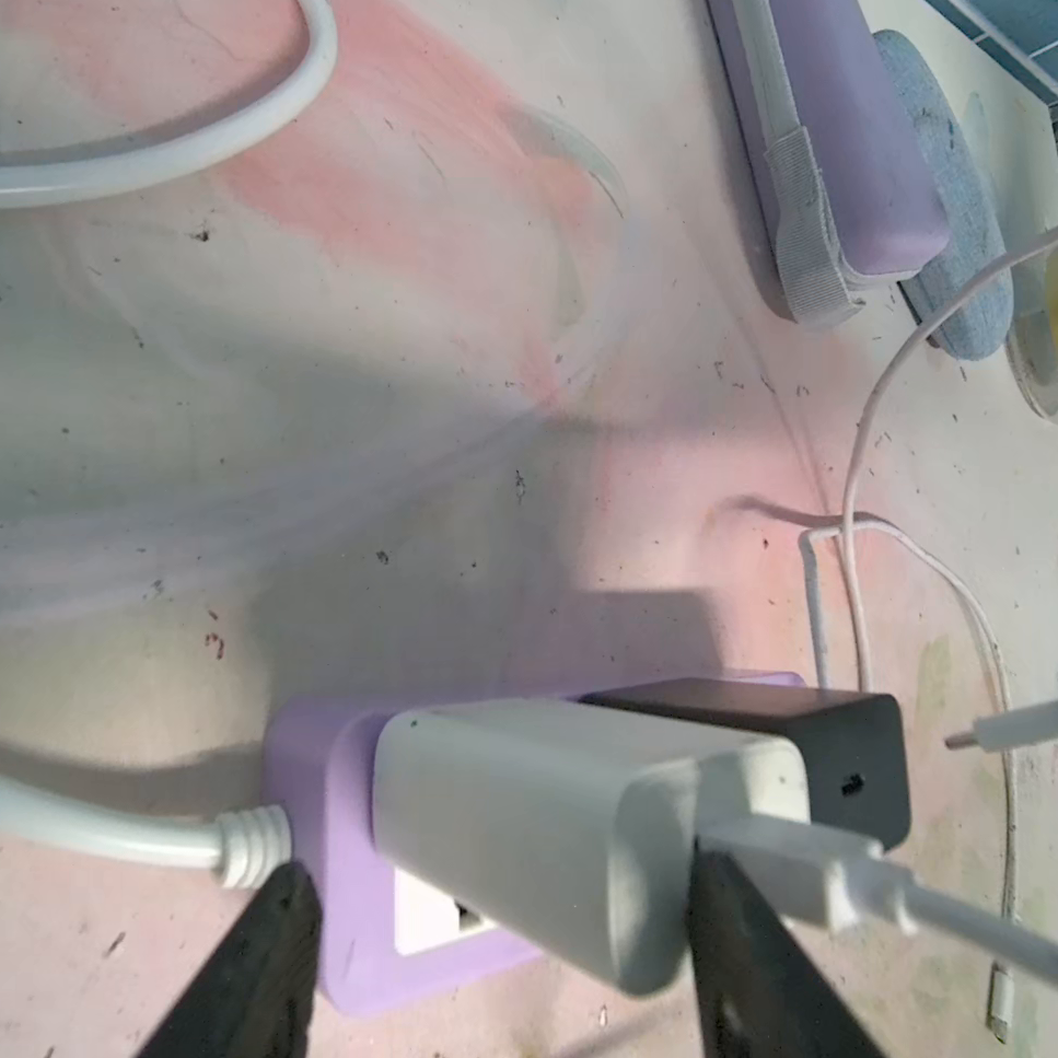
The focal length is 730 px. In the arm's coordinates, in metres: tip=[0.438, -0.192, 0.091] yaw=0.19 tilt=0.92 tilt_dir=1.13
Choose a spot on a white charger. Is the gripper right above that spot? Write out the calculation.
White charger: at (531, 816)
Where the gripper would land: (341, 805)
Gap right in the image ≈ 0.006 m
Gap up in the image ≈ 0.005 m
Image right, in the arm's axes = (cos(yaw), sin(yaw)) = (cos(0.19), sin(0.19)) = (0.982, 0.189)
Image up, in the arm's axes = (-sin(yaw), cos(yaw)) = (-0.189, 0.982)
Move = gap right * image right + gap up * image up = 0.006 * (0.982, 0.189) + 0.005 * (-0.189, 0.982) = (0.005, 0.006) m
New position = tip + move = (0.438, -0.192) + (0.005, 0.006) = (0.443, -0.186) m
Distance to move = sqrt(0.005^2 + 0.006^2) = 0.008 m
Lined up (within 0.02 m)? 0.008 < 0.02, so yes
